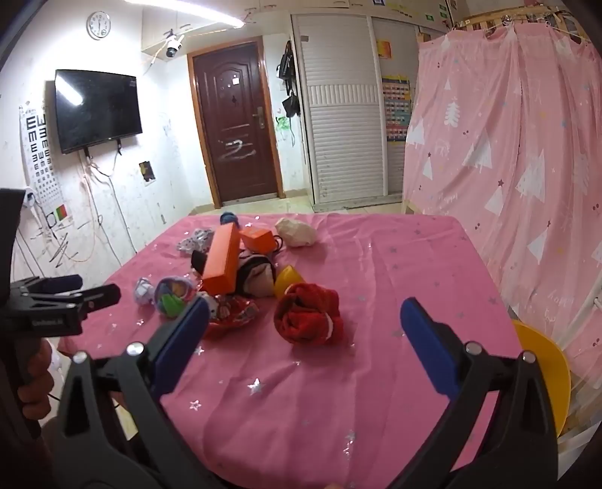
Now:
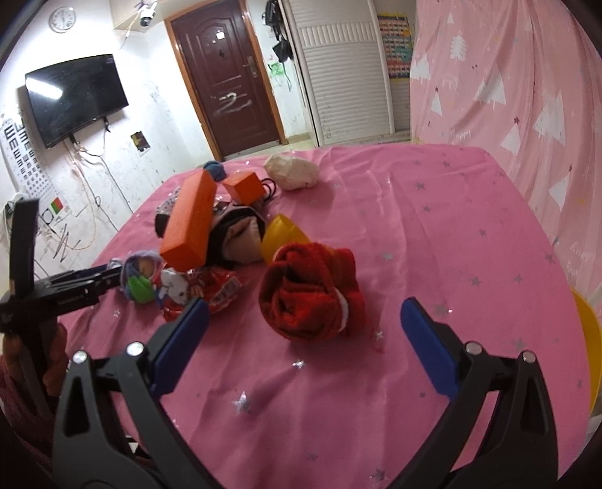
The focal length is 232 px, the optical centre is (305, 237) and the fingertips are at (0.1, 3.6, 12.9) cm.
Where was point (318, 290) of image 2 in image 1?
[315, 311]
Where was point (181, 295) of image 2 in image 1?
[212, 312]
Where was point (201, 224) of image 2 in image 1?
[232, 263]
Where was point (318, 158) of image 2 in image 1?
[316, 223]
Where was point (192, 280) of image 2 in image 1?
[221, 302]
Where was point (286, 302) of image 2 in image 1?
[292, 320]
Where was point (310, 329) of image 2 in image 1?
[307, 337]
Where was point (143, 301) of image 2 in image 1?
[172, 315]
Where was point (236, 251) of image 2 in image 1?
[254, 286]
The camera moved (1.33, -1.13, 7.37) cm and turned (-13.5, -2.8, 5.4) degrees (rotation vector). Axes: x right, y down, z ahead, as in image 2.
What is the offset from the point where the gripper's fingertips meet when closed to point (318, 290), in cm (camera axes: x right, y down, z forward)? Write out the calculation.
In image 1: (315, 311)
Lens distortion: too large to triangulate
Estimated depth ~ 11.3 cm
Right of the camera = (x - centre x) * depth / focal length = (318 - 305) * 11.3 / 232 = 0.6 cm
Down from the camera = (y - centre y) * depth / focal length = (290 - 237) * 11.3 / 232 = 2.6 cm
From the fingertips = (right, down, depth) - fingertips = (0.6, 2.6, 11.3) - (0.1, 3.6, 12.9) = (0.5, -1.0, -1.6) cm
Would closing now pinch that exact spot? maybe
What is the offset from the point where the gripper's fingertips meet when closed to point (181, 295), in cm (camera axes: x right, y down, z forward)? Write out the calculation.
In image 1: (212, 312)
Lens distortion: too large to triangulate
Estimated depth ~ 14.3 cm
Right of the camera ~ -8.7 cm
Down from the camera ~ 4.1 cm
From the fingertips = (right, down, depth) - fingertips = (-8.7, 4.1, 14.3) - (0.1, 3.6, 12.9) = (-8.8, 0.5, 1.4) cm
Would closing now pinch that exact spot? no
